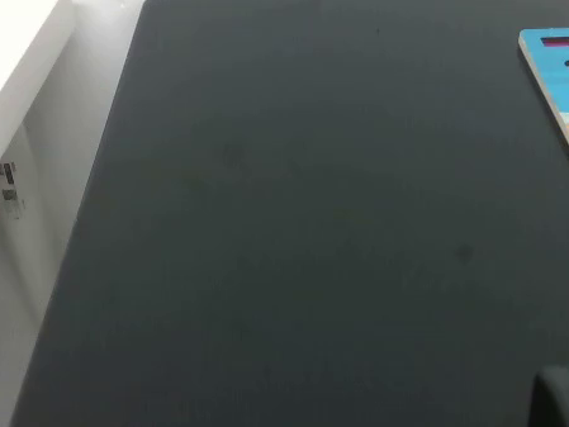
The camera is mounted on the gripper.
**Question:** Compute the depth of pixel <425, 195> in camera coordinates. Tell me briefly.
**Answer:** The distance from the camera to pixel <425, 195> is 414 millimetres.

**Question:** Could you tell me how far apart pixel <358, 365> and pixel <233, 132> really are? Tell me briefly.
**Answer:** Pixel <358, 365> and pixel <233, 132> are 193 millimetres apart.

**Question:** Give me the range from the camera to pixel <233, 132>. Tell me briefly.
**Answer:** From where the picture was taken, pixel <233, 132> is about 466 millimetres away.

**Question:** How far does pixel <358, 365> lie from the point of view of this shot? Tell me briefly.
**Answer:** The distance between the lens and pixel <358, 365> is 322 millimetres.

